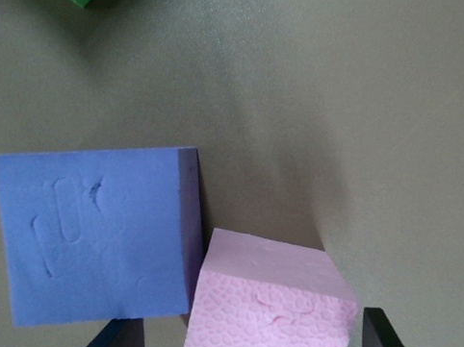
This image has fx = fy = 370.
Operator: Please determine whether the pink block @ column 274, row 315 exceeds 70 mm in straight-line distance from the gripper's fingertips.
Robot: No
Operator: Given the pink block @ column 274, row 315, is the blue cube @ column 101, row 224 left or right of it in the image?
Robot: left
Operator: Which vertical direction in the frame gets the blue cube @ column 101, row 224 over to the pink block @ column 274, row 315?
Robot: down
